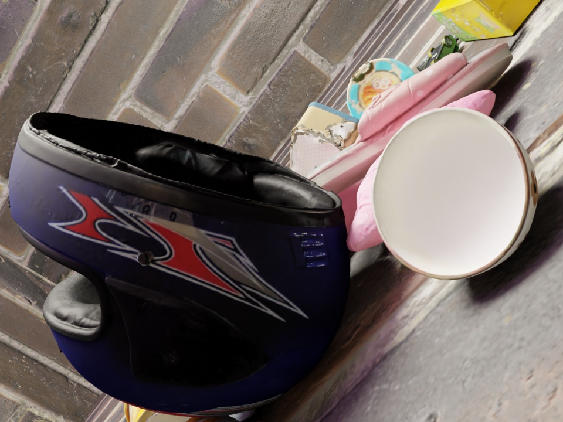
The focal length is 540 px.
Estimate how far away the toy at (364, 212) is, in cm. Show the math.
Endpoints: (483, 90), (350, 250)
Actual size ≈ 19.7 cm
Size in the image = √((483 - 350)² + (250 - 90)²) = 208 px
Distance from the camera = focal length · actual size / size in the image = 540 · 19.7 / 208 = 51.1 cm
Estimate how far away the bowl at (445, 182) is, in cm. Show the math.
Endpoints: (454, 107), (454, 279)
Actual size ≈ 12.0 cm
Size in the image = 279 - 107 = 172 px
Distance from the camera = focal length · actual size / size in the image = 540 · 12.0 / 172 = 37.7 cm
